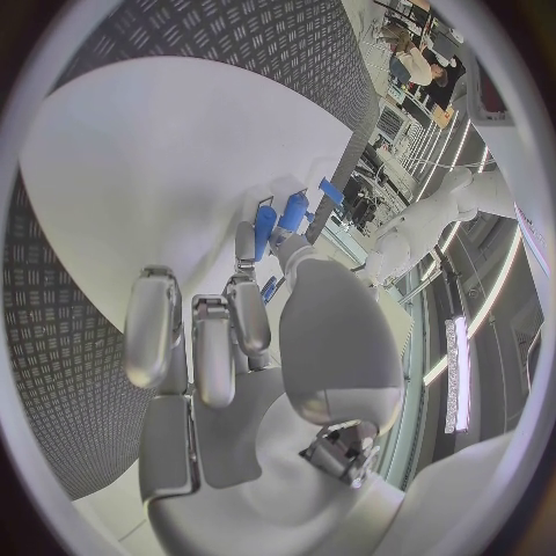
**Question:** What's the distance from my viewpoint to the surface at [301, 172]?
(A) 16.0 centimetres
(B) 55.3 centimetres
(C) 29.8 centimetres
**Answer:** (A)

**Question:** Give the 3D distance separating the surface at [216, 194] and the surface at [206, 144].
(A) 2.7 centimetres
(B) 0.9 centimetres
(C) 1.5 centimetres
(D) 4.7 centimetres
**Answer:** (A)

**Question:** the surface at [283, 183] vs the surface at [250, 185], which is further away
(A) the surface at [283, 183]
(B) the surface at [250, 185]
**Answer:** (A)

